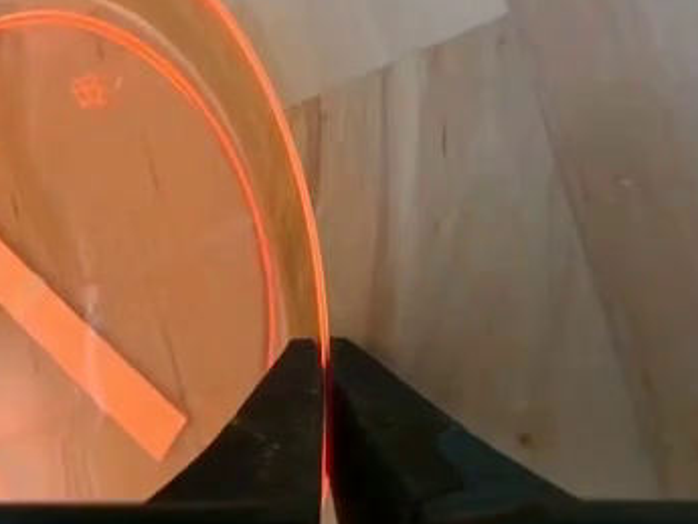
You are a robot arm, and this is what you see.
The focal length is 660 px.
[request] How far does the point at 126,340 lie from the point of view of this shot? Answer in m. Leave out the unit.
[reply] 0.127
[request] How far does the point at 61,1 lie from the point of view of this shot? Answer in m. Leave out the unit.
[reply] 0.124
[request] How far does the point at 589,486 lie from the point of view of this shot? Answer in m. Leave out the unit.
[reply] 0.097
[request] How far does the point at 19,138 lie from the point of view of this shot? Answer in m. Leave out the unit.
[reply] 0.132
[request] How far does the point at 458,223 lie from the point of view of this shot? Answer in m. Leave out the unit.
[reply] 0.100
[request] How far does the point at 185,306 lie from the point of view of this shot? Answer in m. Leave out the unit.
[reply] 0.121
